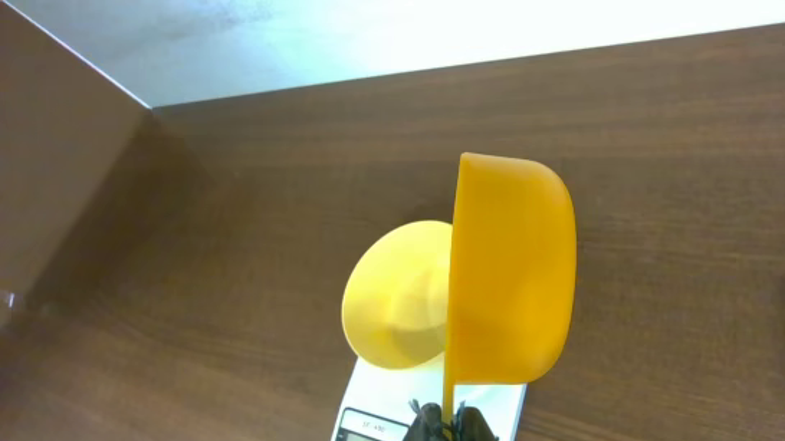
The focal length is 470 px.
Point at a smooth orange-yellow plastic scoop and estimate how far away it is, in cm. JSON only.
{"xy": [512, 242], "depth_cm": 10.2}
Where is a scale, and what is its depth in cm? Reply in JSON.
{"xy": [375, 417], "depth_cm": 38.1}
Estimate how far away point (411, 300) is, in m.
0.396
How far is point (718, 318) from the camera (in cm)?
33.2
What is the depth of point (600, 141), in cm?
44.5
